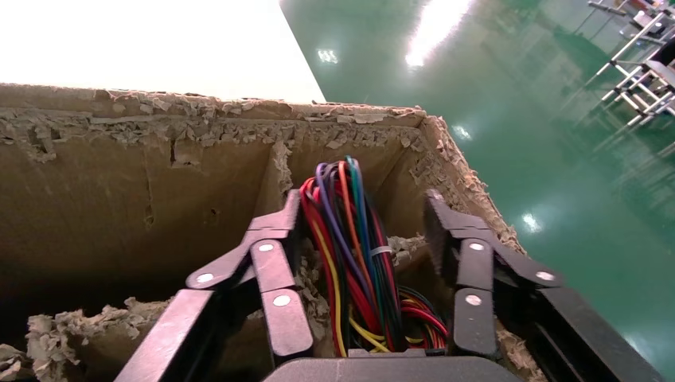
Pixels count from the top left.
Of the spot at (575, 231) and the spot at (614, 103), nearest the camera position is the spot at (575, 231).
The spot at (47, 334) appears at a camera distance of 0.11 metres.
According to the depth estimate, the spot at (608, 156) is 2.67 metres from the camera.
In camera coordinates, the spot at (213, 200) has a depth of 0.20 metres.
